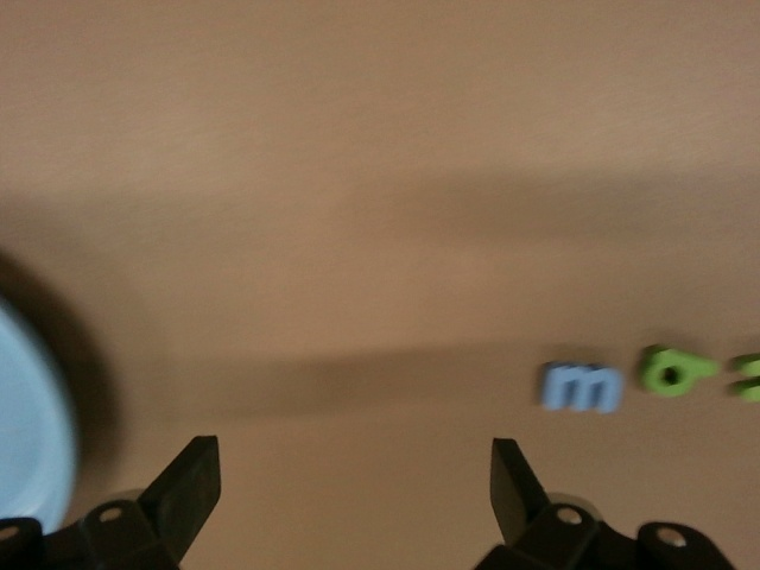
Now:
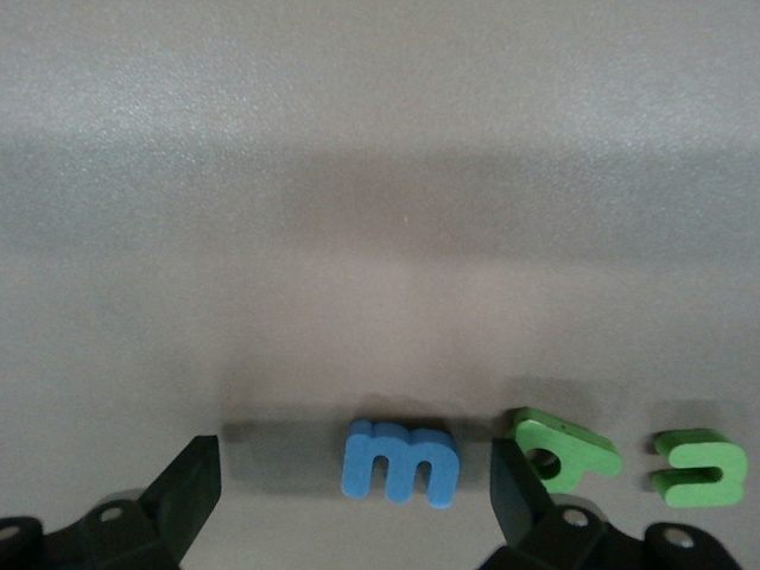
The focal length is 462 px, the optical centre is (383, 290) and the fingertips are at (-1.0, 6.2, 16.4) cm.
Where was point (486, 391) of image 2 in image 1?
[629, 336]
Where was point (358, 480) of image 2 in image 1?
[556, 397]
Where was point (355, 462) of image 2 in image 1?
[554, 385]
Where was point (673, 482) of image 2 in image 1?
[752, 385]
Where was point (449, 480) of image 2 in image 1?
[616, 393]
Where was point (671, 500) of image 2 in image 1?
[748, 397]
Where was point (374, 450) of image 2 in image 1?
[569, 376]
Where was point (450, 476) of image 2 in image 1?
[617, 391]
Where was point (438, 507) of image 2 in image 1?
[608, 412]
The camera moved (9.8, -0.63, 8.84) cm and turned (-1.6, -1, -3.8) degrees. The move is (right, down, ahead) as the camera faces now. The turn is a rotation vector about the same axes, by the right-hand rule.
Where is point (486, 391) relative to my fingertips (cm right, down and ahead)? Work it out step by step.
Same point in image 1: (629, 336)
Lens distortion: small
Without the rotation = (629, 336) rotated by (1.6, 1, 3.8) degrees = (636, 340)
Disparity in x = 636 - 486 = 150 px
Pixels from centre = 636 - 383 = 253 px
Depth = (focal length * move right - pixels from centre * move ahead) / disparity = (462 * 9.8 - 253 * 8.84) / 150 = (4527.6 - 2236.52) / 150 = 2291.08 / 150 = 15.3 cm
Right of the camera = (x - centre x) * depth / focal length = (486 - 383) * 15.3 / 462 = 3.4 cm
Down from the camera = (y - centre y) * depth / focal length = (391 - 290) * 15.3 / 462 = 3.3 cm
From the fingertips = (right, down, depth) - fingertips = (3.4, 3.3, 15.3) - (-1.0, 6.2, 16.4) = (4.4, -2.9, -1.1) cm
Is that point where the fingertips would close? no
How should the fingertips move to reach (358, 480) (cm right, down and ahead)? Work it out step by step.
Same point in image 1: (556, 397)
Lens distortion: small
Without the rotation = (556, 397) rotated by (1.6, 1, 3.8) degrees = (557, 396)
Disparity in x = 557 - 358 = 199 px
Pixels from centre = 557 - 383 = 174 px
Depth = (focal length * move right - pixels from centre * move ahead) / disparity = (462 * 9.8 - 174 * 8.84) / 199 = (4527.6 - 1538.16) / 199 = 2989.44 / 199 = 15.0 cm
Right of the camera = (x - centre x) * depth / focal length = (358 - 383) * 15.0 / 462 = -0.8 cm
Down from the camera = (y - centre y) * depth / focal length = (480 - 290) * 15.0 / 462 = 6.2 cm
From the fingertips = (right, down, depth) - fingertips = (-0.8, 6.2, 15.0) - (-1.0, 6.2, 16.4) = (0.2, 0.0, -1.4) cm
Is that point where the fingertips would close? yes
